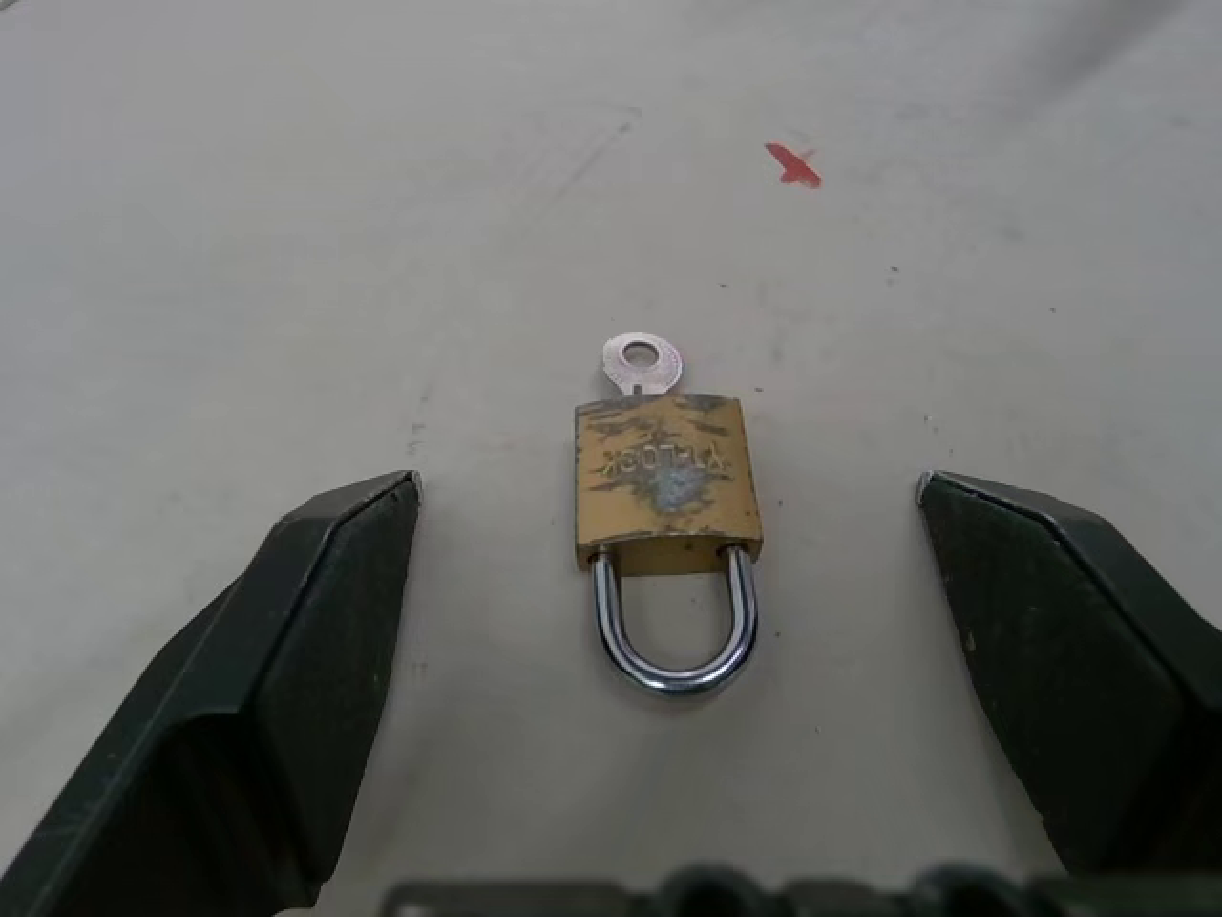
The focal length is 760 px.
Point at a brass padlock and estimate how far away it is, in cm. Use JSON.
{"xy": [663, 459], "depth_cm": 9.6}
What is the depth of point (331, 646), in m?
0.072
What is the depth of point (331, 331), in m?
0.119
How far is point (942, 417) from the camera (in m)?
0.107
